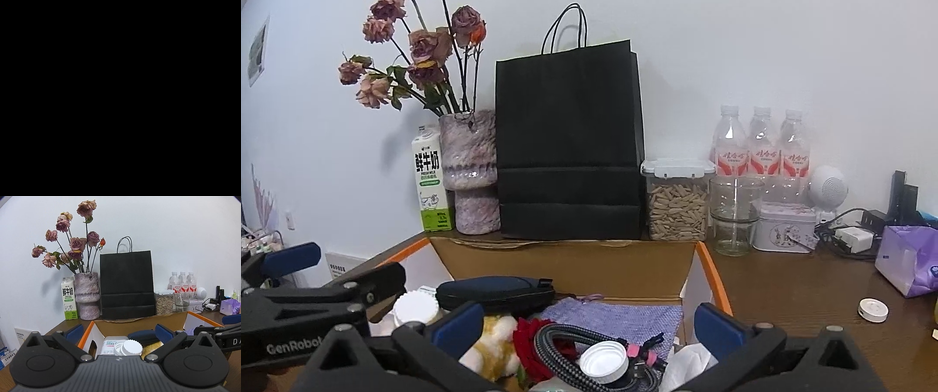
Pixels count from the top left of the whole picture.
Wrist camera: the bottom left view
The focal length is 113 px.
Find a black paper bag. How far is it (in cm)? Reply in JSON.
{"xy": [127, 285], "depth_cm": 54.0}
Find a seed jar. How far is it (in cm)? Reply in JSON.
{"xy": [164, 301], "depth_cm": 54.1}
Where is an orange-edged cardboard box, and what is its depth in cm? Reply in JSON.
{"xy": [86, 336], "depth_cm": 24.2}
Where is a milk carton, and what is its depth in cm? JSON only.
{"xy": [69, 298], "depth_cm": 57.2}
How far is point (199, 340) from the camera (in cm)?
7.0
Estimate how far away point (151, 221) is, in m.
0.59
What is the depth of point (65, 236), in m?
0.62
